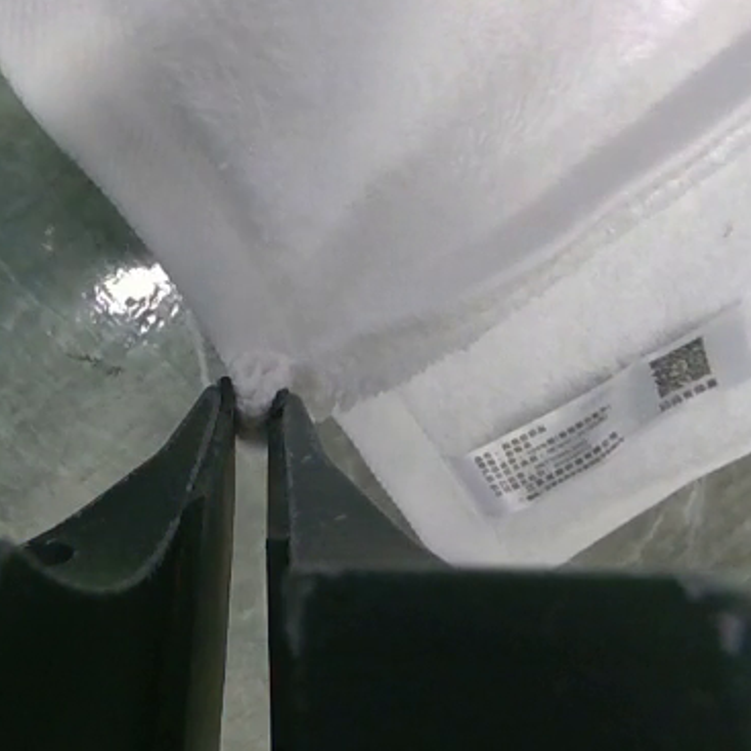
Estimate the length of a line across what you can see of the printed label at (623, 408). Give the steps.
Physical size ~ 8.5 cm
Edges: (477, 491), (747, 340)
Size in pixels = sqrt((747 - 477)**2 + (491 - 340)**2) = 309 px
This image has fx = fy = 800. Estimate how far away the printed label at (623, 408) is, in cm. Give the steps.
Depth = focal length * physical size / size in pixels = 800 * 8.5 / 309 = 22.0 cm
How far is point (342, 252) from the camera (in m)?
0.188
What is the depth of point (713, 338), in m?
0.216
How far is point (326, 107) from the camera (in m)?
0.175
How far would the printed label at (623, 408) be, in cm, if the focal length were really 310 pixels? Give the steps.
Depth = focal length * physical size / size in pixels = 310 * 8.5 / 309 = 8.5 cm
